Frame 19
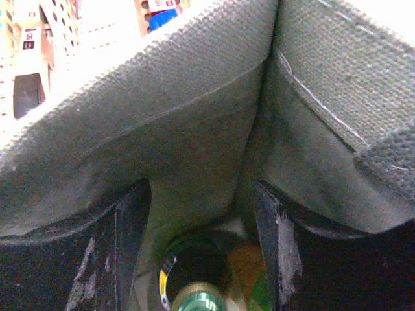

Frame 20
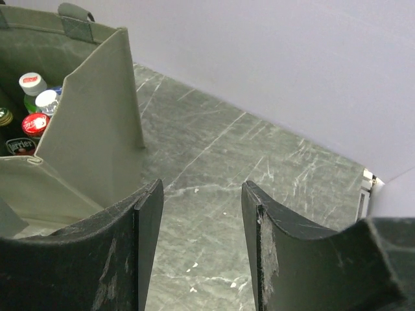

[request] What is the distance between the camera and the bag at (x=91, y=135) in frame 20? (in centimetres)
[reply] 32.3
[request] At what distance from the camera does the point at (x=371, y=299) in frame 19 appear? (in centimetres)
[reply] 5.1
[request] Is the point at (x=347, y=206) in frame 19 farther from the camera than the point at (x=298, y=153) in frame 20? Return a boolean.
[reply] False
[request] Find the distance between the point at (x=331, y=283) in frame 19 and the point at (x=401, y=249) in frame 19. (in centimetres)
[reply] 2.5
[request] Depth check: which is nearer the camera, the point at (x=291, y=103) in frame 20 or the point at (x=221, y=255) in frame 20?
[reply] point at (x=221, y=255) in frame 20
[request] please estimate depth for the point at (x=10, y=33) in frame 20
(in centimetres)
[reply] 34.4
